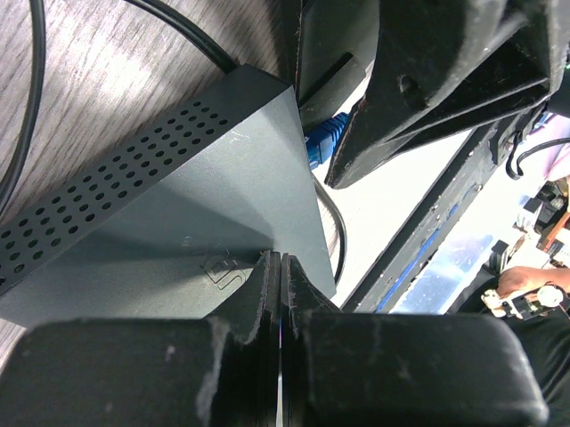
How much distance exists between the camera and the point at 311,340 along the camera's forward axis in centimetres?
3.4

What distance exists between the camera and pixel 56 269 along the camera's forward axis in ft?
0.285

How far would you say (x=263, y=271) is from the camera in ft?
0.378

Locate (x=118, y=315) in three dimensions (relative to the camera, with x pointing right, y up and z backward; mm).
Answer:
(-52, -31, -108)

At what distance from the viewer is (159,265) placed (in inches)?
4.31

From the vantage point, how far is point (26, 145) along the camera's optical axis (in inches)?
3.64

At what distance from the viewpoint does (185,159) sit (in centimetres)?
9.7

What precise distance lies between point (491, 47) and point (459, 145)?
0.916 ft

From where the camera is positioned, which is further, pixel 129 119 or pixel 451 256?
pixel 451 256

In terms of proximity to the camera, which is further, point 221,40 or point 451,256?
point 451,256

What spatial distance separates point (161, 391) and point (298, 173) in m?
0.108

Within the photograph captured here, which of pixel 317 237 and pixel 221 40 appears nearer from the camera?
pixel 221 40

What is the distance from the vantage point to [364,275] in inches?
13.15

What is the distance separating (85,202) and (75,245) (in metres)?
0.013

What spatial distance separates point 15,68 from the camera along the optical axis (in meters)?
0.084

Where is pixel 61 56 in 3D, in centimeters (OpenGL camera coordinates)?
(-5.7, 4.1, -8.8)

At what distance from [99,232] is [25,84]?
0.135 ft
